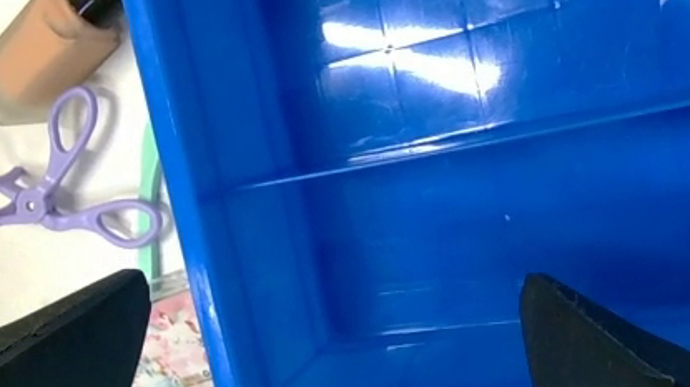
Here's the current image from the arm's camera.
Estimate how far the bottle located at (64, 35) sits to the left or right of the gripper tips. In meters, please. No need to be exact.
left by 0.13 m
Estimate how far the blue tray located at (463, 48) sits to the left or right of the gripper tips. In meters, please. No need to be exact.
right by 0.05 m
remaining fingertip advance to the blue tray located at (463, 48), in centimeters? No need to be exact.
13 cm
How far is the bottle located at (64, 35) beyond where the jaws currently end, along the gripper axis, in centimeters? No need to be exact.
16 cm
